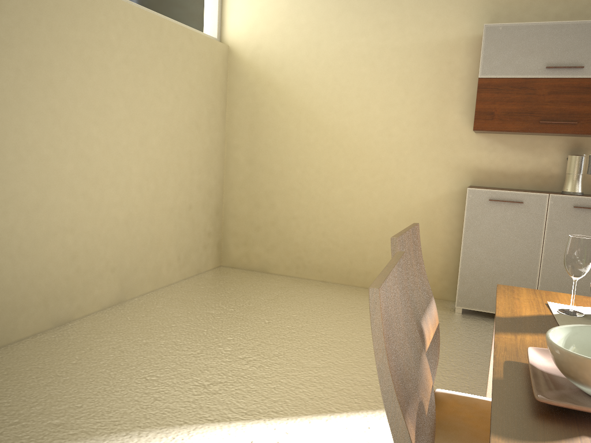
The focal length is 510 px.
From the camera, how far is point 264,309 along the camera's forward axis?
13.0 ft

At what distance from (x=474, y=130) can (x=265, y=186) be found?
2017 mm

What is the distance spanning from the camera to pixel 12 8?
2.82m

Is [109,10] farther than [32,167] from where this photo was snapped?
Yes

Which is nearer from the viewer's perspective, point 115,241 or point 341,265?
point 115,241

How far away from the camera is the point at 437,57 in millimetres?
4290

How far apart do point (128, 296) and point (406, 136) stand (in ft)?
8.75

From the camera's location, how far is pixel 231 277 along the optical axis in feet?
16.0

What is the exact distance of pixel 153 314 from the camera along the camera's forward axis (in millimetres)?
3708

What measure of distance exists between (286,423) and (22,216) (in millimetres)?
1959

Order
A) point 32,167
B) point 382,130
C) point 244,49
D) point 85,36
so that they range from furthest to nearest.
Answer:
point 244,49 > point 382,130 > point 85,36 > point 32,167

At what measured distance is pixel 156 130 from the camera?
13.4ft

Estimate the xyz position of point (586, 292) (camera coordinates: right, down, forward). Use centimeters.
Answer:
(214, 52, 376)

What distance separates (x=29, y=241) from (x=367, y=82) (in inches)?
118

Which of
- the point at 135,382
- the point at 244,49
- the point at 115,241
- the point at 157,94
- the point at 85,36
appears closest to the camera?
the point at 135,382

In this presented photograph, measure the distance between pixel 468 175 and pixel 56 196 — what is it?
3162 millimetres

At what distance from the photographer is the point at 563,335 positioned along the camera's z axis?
42.2 inches

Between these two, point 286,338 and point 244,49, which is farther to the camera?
point 244,49

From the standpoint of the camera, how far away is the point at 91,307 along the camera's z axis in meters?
3.62

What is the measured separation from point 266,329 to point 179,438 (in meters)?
1.40

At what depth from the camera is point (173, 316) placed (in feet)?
12.0

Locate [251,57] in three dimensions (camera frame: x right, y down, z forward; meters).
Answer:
(-0.42, -1.57, 4.92)

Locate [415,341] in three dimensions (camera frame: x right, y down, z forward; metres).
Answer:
(0.26, 0.26, 1.11)
